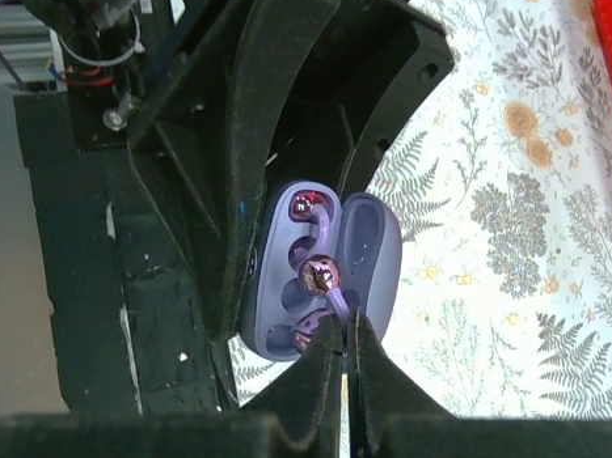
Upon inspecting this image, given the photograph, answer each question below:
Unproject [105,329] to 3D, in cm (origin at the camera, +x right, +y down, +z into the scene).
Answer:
(-16.2, 8.2, 42.8)

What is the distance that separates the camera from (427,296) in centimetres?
47.5

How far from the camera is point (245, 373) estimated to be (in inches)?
17.06

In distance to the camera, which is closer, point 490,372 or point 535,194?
point 490,372

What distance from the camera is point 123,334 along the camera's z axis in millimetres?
429

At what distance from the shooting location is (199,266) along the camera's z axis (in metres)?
0.187

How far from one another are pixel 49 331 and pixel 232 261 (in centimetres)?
31.5

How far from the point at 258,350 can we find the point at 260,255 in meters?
0.032

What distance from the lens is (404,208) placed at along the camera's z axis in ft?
1.615

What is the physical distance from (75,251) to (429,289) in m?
0.310

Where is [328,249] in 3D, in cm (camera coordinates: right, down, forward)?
(0.8, 0.7, 17.9)

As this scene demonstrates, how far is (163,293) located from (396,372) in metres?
0.374

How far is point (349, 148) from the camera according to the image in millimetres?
188

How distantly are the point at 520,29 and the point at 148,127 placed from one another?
0.513 m

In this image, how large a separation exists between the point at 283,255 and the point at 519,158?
0.430 metres

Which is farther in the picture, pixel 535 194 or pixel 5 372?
pixel 535 194

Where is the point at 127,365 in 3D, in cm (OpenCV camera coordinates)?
(-14.4, 11.1, 42.4)

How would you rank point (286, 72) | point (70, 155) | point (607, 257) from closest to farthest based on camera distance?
1. point (286, 72)
2. point (70, 155)
3. point (607, 257)

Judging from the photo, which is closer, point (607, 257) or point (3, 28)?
point (3, 28)

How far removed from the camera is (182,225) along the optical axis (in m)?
0.194

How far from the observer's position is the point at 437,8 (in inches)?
21.70

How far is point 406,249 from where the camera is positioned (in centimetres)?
48.3

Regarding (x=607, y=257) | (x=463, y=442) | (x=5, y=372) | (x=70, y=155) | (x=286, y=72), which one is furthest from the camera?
(x=607, y=257)
